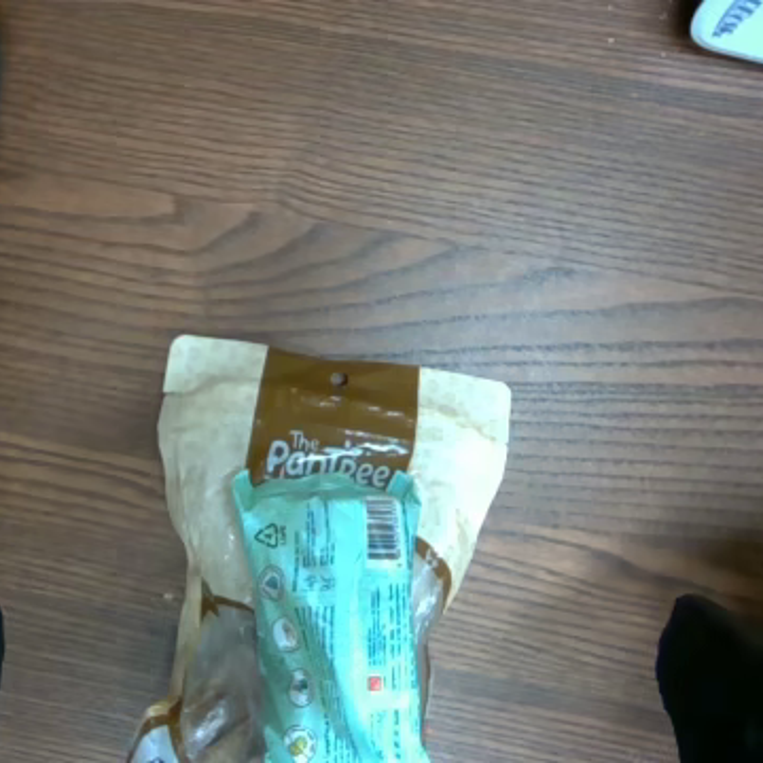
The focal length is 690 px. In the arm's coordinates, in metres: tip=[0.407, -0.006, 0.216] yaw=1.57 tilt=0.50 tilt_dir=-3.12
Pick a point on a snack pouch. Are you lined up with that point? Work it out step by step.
Snack pouch: at (331, 488)
Where the gripper would land: (322, 485)
Offset right in the picture: about 0.004 m
Offset up in the picture: about -0.001 m
Picture right, in the arm's axes = (cos(yaw), sin(yaw)) = (cos(1.57), sin(1.57)) = (0.001, 1.000)
Picture up, in the arm's axes = (-sin(yaw), cos(yaw)) = (-1.000, 0.001)
Move = offset right * picture right + offset up * picture up = 0.004 * (0.001, 1.000) + (-0.001) * (-1.000, 0.001) = (0.001, 0.004) m
Target = tip + move = (0.407, -0.006) + (0.001, 0.004) = (0.408, -0.002) m
Distance to move = sqrt(0.001^2 + 0.004^2) = 0.004 m
Lined up (within 0.02 m)? 0.004 < 0.02, so yes
